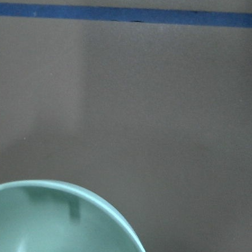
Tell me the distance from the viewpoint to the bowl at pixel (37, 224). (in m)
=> 0.177 m
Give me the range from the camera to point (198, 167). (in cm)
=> 18.8 cm
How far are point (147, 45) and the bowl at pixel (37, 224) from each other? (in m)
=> 0.148 m
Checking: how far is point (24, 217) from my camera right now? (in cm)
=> 17.3 cm
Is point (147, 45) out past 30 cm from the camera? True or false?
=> False
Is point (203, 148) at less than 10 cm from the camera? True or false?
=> False
